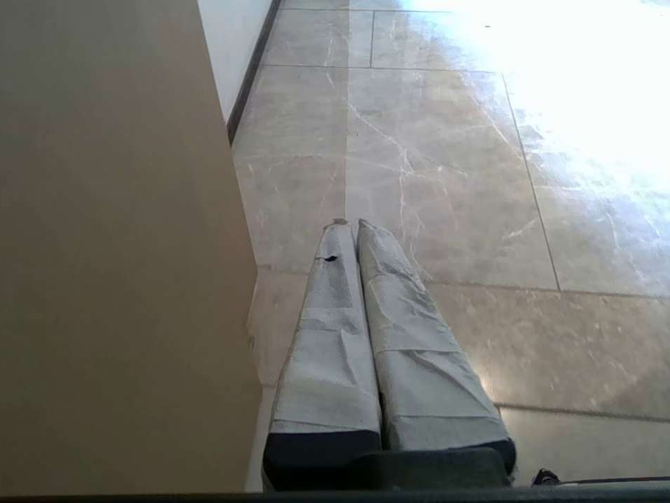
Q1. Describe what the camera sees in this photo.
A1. Two gripper fingers wrapped in worn, pale tape point out over a floor of greyish tiles with light veins. A plain tan panel fills the left side, with a bit of white wall and dark skirting beyond it. Bright light washes out the upper right of the floor.

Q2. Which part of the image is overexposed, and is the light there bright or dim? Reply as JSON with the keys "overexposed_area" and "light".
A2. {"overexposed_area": "upper right", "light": "bright"}

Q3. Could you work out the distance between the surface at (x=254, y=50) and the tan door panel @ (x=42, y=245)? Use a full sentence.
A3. Between the surface at (x=254, y=50) and the tan door panel @ (x=42, y=245), the distance is 137.6 centimeters.

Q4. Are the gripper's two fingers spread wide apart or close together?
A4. The two fingers are close together, nearly shut.

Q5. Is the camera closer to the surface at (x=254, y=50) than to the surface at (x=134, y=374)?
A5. Nope

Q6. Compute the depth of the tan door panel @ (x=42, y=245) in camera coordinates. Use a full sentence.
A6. The image puts the tan door panel @ (x=42, y=245) at a depth of 22.1 centimeters.

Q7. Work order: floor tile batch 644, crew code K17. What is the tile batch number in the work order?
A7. Batch 644

